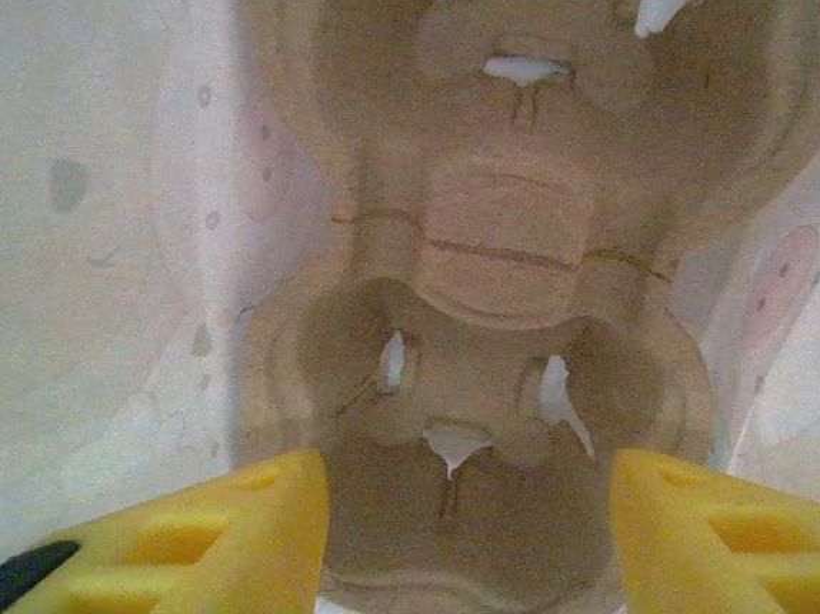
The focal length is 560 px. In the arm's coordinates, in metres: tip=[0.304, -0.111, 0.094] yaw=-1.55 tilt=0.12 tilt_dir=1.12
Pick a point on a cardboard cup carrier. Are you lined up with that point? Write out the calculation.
Cardboard cup carrier: at (486, 257)
Going straight down, the gripper lands at: (493, 288)
Gap right in the picture ≈ 0.001 m
Gap up in the picture ≈ 0.028 m
Picture right, in the arm's axes = (cos(yaw), sin(yaw)) = (cos(-1.55), sin(-1.55)) = (0.021, -1.000)
Picture up, in the arm's axes = (-sin(yaw), cos(yaw)) = (1.000, 0.021)
Move = gap right × picture right + gap up × picture up = 0.001 × (0.021, -1.000) + 0.028 × (1.000, 0.021) = (0.028, 0.000) m
Target = tip + move = (0.304, -0.111) + (0.028, 0.000) = (0.332, -0.111) m
Distance to move = √(0.028² + 0.000²) = 0.028 m
Lined up (within 0.02 m)? 0.028 ≥ 0.02, so no
